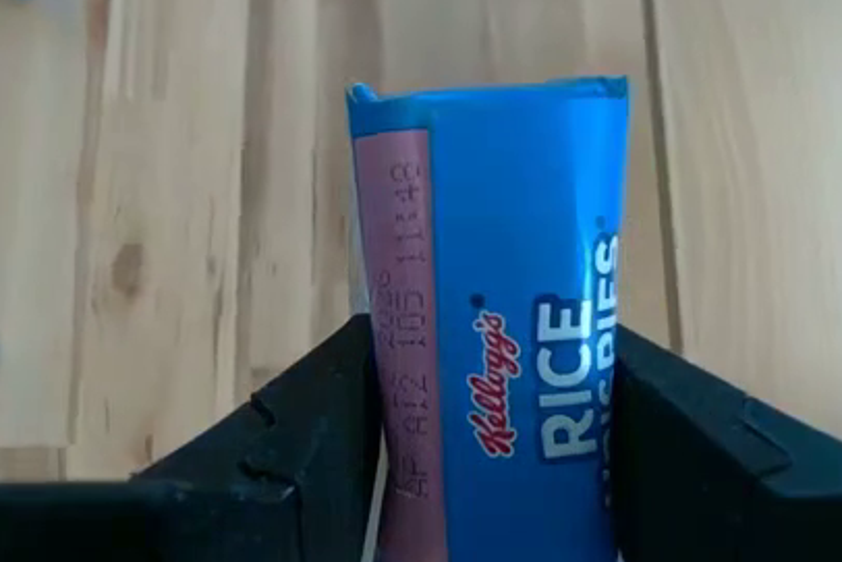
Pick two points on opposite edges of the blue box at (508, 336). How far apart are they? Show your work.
Actual size ~ 3.0 cm
Edges: (374, 336), (614, 336)
Size in pixels = 614 - 374 = 240 px
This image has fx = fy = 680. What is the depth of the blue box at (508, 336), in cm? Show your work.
Depth = focal length * actual size / size in pixels = 680 * 3.0 / 240 = 8.5 cm
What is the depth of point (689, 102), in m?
0.285
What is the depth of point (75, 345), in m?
0.391
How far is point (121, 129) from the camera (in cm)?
41.7
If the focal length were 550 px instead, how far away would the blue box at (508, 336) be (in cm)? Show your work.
Depth = focal length * actual size / size in pixels = 550 * 3.0 / 240 = 6.9 cm
